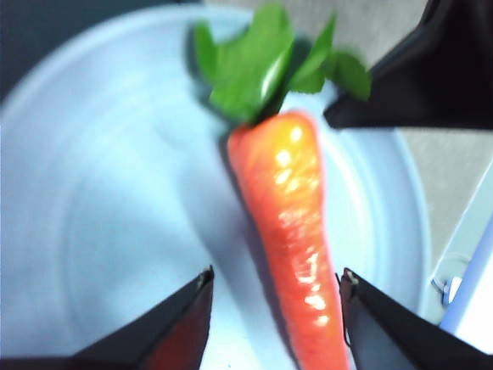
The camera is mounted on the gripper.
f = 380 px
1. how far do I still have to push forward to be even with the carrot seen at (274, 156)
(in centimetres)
About 7cm, forward only.
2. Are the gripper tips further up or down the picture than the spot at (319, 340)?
In the picture, the gripper tips appear further up.
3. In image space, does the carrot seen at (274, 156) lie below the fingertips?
No.
